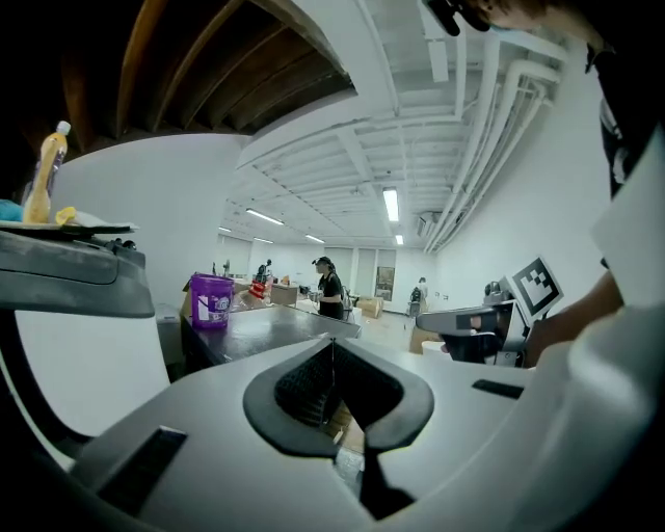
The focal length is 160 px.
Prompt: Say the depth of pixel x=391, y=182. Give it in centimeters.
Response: Approx. 202.2 centimeters

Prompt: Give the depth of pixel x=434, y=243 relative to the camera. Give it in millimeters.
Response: Approx. 3900 millimeters

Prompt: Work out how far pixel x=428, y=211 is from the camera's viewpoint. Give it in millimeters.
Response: Approx. 3073 millimeters

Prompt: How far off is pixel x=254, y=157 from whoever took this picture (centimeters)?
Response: Approx. 161.3 centimeters

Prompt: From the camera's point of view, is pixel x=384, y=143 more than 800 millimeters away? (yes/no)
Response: Yes

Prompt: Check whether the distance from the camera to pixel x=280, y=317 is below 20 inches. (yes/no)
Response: No

